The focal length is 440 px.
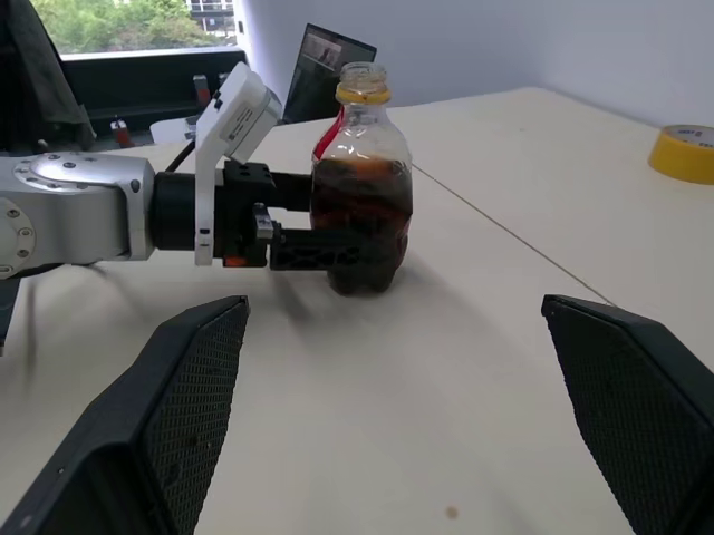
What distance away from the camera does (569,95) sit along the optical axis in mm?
700

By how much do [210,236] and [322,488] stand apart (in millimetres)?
145

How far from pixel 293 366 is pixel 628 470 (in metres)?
0.21

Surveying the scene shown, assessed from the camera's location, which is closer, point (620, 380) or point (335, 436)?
point (620, 380)

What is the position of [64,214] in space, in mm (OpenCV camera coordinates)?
(-147, -27, 224)

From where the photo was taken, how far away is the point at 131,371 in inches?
2.62

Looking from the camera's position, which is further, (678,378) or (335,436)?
(335,436)

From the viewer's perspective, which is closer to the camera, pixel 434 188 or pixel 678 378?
pixel 678 378

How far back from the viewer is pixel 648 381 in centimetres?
6.8

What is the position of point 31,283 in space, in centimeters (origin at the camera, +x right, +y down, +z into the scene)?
(-24.6, 1.3, 33.6)

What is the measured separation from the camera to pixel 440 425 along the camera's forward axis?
0.23 m

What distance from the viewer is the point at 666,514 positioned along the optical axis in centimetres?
6.4

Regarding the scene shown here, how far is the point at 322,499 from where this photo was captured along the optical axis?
0.20 metres

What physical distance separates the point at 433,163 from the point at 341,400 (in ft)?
1.10

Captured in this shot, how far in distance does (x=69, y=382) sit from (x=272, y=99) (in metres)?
0.21

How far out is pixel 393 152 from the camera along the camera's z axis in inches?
10.75

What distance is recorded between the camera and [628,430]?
0.237 feet

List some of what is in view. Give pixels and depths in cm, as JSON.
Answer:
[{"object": "bottle", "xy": [364, 190], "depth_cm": 27.0}]
